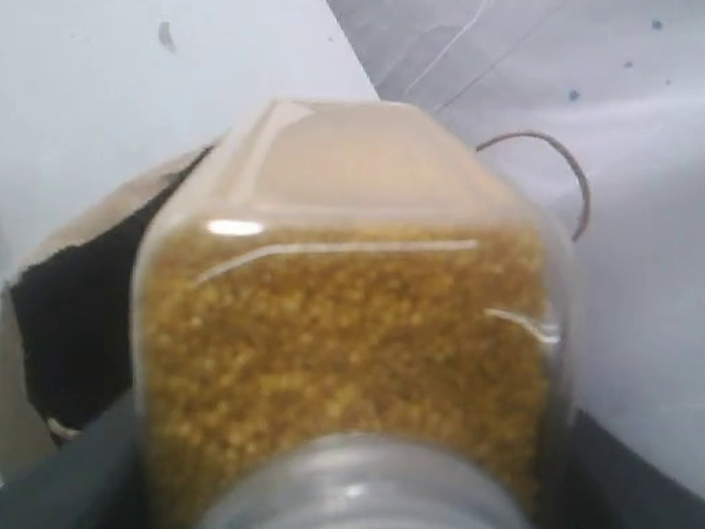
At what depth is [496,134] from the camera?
0.77 metres

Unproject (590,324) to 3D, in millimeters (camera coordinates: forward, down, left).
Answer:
(777, 68, -274)

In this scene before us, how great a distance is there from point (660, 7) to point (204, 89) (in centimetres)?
42.1

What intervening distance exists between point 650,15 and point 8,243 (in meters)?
0.57

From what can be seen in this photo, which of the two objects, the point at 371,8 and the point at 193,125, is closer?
the point at 193,125

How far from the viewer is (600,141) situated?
26.95 inches

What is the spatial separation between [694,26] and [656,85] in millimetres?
61

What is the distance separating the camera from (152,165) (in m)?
0.58

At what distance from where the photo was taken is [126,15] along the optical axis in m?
0.63

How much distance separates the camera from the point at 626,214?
694 mm

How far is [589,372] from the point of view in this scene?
2.639 feet

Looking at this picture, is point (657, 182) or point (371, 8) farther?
point (371, 8)

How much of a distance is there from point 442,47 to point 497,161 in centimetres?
14.6

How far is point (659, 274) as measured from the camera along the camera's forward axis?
69.4 cm

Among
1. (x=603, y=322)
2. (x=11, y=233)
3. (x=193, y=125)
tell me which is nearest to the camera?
(x=11, y=233)

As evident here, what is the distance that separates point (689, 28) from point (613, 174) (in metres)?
0.16

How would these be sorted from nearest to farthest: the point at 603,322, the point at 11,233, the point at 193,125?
the point at 11,233, the point at 193,125, the point at 603,322

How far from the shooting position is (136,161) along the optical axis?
1.876ft

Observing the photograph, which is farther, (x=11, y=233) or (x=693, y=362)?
(x=693, y=362)

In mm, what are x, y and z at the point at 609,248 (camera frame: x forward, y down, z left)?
(723, -17, -277)

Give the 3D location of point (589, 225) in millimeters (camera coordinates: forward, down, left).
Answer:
(732, -43, -258)

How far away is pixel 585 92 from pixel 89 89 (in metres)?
0.47

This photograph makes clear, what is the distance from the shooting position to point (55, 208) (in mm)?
527
